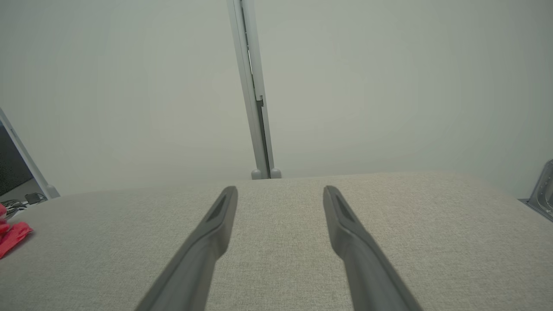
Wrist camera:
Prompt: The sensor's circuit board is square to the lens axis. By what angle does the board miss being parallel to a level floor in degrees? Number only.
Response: 70

